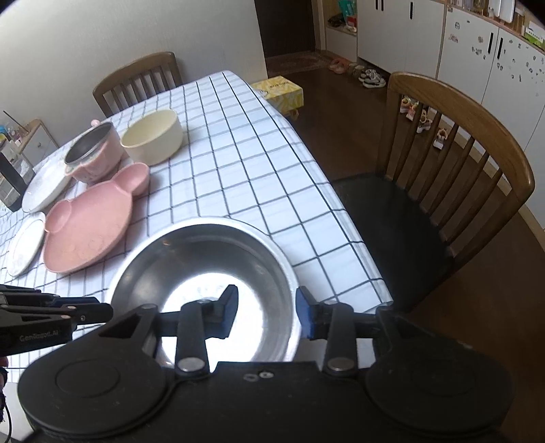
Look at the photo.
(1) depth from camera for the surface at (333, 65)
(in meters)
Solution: Somewhere near 2.133m.
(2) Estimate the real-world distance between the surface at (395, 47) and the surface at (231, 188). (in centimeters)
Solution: 210.1cm
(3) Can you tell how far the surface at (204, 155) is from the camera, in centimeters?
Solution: It's about 38.5cm away.
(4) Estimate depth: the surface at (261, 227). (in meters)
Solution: Its depth is about 0.291m.
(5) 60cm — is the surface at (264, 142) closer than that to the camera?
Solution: Yes
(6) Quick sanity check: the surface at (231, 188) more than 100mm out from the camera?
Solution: Yes
